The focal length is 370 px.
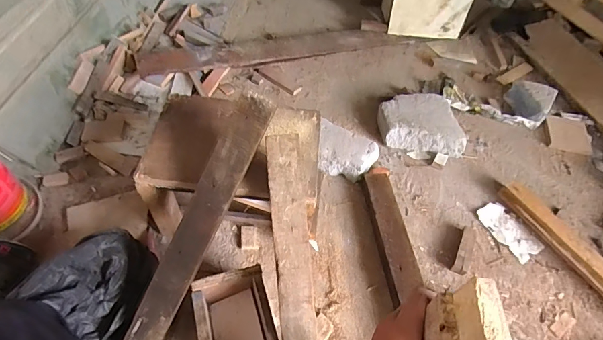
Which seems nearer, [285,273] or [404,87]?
[285,273]

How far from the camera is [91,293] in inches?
25.18

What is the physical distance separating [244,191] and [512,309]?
606 mm

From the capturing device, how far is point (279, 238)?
24.11 inches

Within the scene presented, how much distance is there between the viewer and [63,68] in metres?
0.981

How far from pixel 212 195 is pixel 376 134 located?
0.583m

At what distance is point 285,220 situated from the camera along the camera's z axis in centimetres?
61.5

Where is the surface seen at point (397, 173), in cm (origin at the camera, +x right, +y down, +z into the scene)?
(25.0, 1.0, 97.3)

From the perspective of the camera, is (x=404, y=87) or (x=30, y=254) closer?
(x=30, y=254)

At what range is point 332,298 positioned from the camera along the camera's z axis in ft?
2.510

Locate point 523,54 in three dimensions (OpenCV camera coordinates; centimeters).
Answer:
(78.1, -40.8, 131.9)

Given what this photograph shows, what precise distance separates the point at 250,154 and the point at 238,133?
0.129ft

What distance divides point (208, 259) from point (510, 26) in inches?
52.21

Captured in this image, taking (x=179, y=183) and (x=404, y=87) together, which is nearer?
(x=179, y=183)

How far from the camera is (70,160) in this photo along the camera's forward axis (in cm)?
90.6

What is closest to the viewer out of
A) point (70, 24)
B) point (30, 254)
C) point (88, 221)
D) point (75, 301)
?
point (75, 301)

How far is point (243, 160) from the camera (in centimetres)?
61.2

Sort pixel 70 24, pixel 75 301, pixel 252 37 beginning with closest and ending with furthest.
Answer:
pixel 75 301
pixel 70 24
pixel 252 37

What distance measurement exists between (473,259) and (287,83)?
27.48 inches

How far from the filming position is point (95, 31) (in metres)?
1.083

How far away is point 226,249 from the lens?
81.2cm

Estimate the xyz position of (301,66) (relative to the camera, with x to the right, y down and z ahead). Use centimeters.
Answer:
(-0.1, -33.2, 119.8)

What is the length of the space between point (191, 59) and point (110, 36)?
252mm
